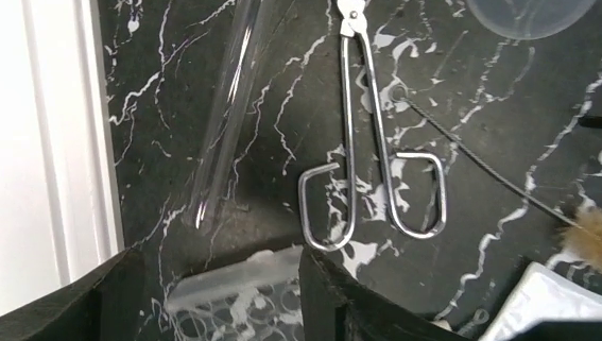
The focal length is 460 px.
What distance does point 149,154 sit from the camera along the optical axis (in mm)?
253

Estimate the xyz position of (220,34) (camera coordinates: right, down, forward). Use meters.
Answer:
(-0.043, -0.071, 0.244)

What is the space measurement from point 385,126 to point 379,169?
2.2 centimetres

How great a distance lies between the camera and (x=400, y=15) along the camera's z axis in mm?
242

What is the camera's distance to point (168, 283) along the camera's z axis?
263 mm

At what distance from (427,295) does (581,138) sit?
11.0 cm

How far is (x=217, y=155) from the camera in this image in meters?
0.252

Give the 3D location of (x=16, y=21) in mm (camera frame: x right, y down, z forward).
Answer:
(-150, -79, 230)

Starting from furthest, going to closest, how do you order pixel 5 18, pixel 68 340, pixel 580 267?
pixel 580 267 → pixel 5 18 → pixel 68 340

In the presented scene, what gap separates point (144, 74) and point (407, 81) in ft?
0.455

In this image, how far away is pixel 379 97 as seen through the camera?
243mm

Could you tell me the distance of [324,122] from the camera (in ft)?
0.818

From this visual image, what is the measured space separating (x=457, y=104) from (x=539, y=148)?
0.047m

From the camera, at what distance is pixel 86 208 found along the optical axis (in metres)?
0.243

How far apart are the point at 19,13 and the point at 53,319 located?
212mm

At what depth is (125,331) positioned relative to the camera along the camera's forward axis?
0.120 metres

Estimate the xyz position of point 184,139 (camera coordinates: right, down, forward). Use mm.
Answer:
(-65, -17, 251)

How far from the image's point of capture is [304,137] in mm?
251

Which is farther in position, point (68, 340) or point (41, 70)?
point (41, 70)

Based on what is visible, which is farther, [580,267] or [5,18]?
[580,267]

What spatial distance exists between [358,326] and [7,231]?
0.790ft

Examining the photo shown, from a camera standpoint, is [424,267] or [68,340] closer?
[68,340]

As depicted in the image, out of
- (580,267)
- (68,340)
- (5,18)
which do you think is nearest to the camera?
(68,340)
